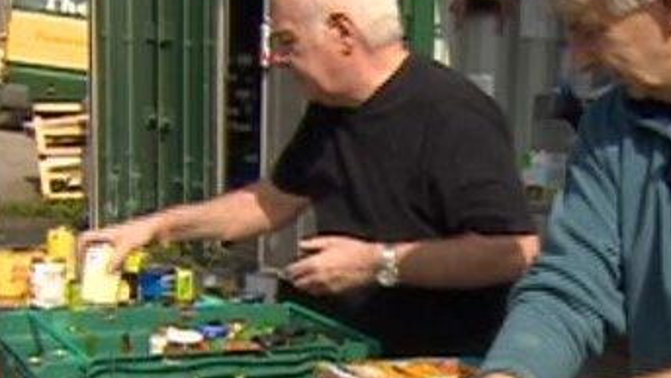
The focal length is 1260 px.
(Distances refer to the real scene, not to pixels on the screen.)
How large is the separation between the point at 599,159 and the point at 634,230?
0.13 meters

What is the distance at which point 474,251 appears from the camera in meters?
2.58

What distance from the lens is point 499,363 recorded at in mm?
1643

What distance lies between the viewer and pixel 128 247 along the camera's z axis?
3200 millimetres

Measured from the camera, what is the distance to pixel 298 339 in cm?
257

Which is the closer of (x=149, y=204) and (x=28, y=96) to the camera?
(x=149, y=204)

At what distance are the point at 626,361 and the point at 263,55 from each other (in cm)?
513

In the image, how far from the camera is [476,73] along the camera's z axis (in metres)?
5.10

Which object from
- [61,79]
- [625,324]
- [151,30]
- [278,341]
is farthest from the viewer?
[61,79]

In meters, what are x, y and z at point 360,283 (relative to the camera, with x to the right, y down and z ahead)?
(0.05, 0.20, 2.66)

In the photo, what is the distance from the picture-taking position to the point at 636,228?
70.1 inches

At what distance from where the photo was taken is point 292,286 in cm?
296

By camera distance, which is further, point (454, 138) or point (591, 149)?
point (454, 138)

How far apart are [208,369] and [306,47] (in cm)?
71

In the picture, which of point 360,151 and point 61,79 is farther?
point 61,79

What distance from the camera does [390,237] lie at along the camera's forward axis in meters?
2.76

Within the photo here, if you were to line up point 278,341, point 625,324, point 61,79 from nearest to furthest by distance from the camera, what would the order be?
1. point 625,324
2. point 278,341
3. point 61,79

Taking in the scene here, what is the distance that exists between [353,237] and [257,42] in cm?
540

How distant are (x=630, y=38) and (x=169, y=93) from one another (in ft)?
25.2

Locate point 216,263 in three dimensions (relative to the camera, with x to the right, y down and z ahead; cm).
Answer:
(-70, 43, 739)

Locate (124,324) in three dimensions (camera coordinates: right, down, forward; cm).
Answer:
(-46, 30, 277)

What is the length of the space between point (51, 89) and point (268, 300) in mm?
13500

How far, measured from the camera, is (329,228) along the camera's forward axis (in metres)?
2.92
